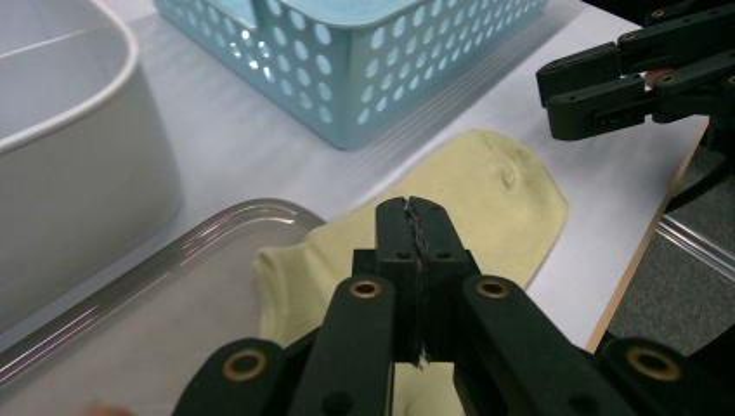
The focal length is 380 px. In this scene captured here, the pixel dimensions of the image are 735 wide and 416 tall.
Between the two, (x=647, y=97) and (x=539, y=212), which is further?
(x=539, y=212)

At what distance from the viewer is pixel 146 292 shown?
0.156m

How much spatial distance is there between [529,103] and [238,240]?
213 mm

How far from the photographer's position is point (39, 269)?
5.20 inches

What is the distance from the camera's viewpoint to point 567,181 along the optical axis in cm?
22.3

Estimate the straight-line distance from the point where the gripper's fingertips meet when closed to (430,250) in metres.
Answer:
0.048

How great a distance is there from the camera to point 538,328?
0.047 m

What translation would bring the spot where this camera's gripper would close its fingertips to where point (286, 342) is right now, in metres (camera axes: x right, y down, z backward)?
(-0.042, 0.047, -0.038)

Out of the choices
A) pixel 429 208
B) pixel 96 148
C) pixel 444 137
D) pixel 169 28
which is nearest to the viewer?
pixel 429 208

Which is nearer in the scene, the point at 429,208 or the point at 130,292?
the point at 429,208

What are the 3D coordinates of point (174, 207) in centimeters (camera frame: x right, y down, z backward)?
(-9.0, -0.1, -17.4)

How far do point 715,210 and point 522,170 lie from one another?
1.324 metres

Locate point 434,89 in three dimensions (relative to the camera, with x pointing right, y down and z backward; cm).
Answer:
(4.5, -8.1, -25.7)

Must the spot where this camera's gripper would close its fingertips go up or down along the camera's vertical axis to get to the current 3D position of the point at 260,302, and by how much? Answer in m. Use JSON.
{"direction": "down", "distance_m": 0.033}

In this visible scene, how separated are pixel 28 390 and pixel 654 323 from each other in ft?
3.682

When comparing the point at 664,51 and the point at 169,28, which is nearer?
the point at 664,51

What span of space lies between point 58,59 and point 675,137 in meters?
0.357

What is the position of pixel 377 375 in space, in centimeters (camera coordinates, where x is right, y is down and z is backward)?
(0.1, 1.8, -4.1)

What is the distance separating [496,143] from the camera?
220mm

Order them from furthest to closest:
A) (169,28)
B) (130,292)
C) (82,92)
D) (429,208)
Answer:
(169,28), (82,92), (130,292), (429,208)

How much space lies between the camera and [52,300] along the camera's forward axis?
14.7 centimetres

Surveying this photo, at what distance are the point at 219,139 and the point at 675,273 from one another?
3.911ft

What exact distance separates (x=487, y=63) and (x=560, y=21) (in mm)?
110

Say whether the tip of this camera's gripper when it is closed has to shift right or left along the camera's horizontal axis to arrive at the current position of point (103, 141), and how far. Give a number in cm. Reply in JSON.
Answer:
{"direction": "left", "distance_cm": 9.4}

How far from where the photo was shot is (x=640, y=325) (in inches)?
34.77

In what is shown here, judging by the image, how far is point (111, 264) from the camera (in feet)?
0.524

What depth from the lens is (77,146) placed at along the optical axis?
11.2cm
